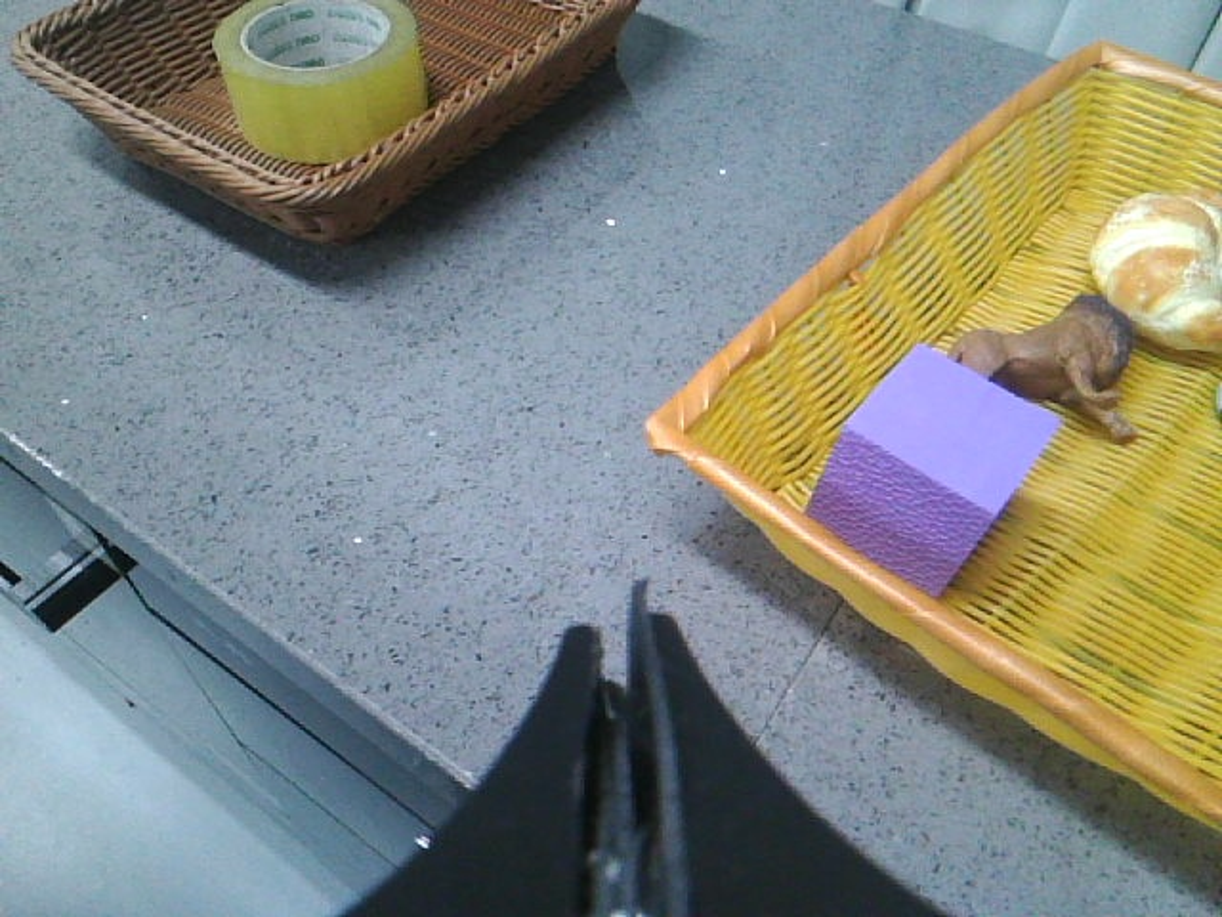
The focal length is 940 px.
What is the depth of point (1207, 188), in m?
0.469
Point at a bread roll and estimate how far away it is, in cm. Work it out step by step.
Location: (1163, 264)
Edge pixels: (1155, 193), (1155, 342)
Size in the image = 342 - 193 = 149 px
True size ≈ 7.3 cm
Distance from the camera = focal length · true size / size in the image = 940 · 7.3 / 149 = 46.1 cm
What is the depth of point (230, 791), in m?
1.132
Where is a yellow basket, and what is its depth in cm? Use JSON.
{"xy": [764, 383], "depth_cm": 37.7}
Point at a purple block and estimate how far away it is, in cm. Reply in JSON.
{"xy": [934, 465], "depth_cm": 32.7}
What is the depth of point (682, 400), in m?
0.346
